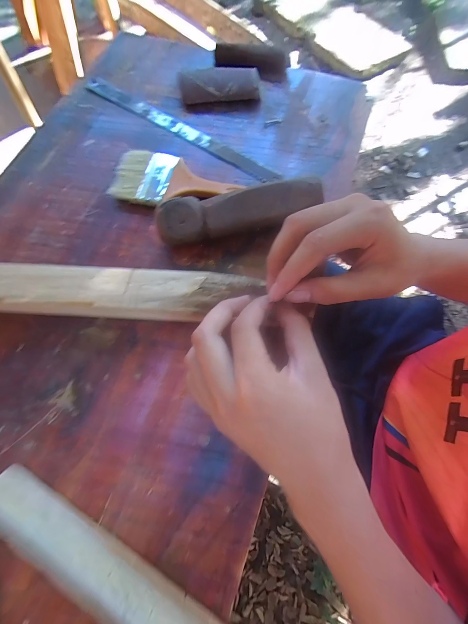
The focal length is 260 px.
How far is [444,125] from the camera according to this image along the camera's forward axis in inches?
75.02

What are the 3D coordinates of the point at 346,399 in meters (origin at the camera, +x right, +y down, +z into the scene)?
(0.165, 0.128, 0.376)

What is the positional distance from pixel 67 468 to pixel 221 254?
232mm

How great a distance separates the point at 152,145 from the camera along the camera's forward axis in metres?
0.32

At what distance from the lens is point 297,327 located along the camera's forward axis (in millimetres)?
188

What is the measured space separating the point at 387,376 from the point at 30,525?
17.47 inches

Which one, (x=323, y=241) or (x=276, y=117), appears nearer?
(x=323, y=241)

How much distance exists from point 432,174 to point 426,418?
76.91 inches

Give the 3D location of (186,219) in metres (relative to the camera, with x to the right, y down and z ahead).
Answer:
(-0.044, -0.085, 0.237)

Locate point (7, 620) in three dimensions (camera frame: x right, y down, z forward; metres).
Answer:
(-0.156, 0.213, 0.176)

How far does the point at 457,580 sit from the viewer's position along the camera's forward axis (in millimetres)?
255

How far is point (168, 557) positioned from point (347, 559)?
12.8 centimetres

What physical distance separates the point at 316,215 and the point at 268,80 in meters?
0.30

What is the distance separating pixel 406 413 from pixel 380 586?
205 millimetres

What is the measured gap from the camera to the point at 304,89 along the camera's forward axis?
348mm

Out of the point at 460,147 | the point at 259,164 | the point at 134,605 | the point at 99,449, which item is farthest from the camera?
the point at 460,147

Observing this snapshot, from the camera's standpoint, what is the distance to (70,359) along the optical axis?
0.24 metres

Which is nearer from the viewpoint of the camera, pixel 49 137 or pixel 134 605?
pixel 134 605

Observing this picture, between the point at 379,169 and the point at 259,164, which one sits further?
the point at 379,169

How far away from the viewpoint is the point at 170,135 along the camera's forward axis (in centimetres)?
32.7

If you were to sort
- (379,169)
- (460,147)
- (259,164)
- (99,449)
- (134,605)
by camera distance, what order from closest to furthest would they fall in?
1. (134,605)
2. (99,449)
3. (259,164)
4. (379,169)
5. (460,147)

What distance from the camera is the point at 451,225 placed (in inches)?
58.80

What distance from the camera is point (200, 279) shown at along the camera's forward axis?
0.735 feet
